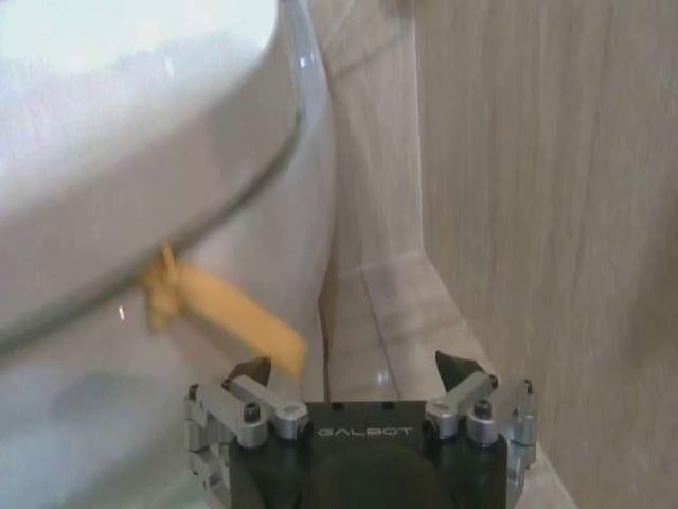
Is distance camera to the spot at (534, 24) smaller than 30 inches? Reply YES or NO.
YES

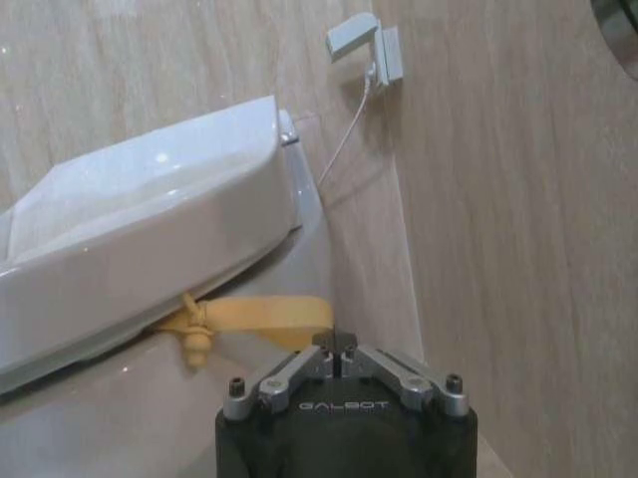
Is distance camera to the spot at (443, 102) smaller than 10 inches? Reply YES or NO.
NO

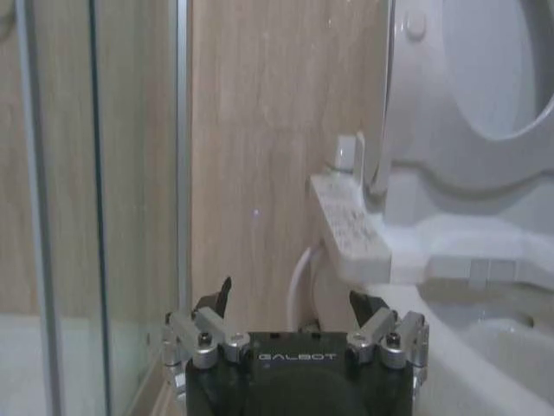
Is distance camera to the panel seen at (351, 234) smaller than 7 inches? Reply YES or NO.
NO

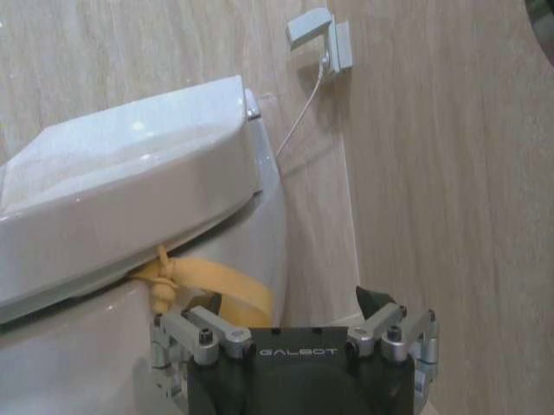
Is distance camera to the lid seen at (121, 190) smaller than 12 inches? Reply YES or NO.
YES

